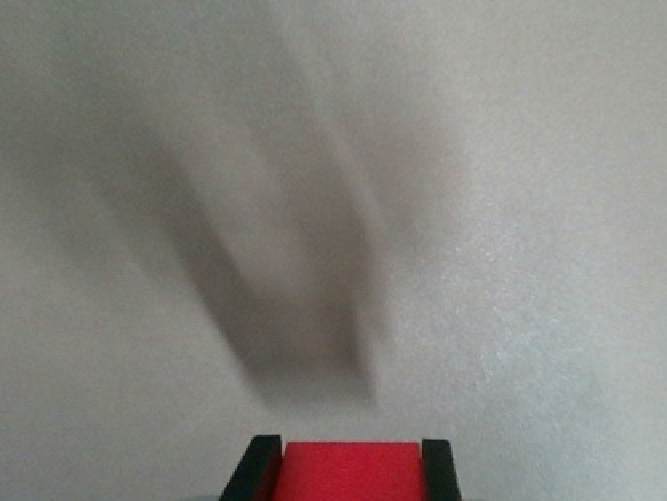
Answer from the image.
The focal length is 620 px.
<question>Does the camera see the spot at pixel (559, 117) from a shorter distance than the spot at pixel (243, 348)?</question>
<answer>yes</answer>
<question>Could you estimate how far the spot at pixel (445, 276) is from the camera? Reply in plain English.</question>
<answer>The camera is separated from the spot at pixel (445, 276) by 19.8 cm.</answer>
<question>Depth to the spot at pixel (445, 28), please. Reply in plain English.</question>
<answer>Along the camera's viewing axis, the spot at pixel (445, 28) is 17.3 cm out.</answer>
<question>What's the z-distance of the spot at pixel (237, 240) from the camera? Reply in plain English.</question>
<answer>Measured from the camera, the spot at pixel (237, 240) is 19.9 cm away.</answer>
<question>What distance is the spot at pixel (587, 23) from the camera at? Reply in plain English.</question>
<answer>The distance from the camera to the spot at pixel (587, 23) is 16.9 cm.</answer>
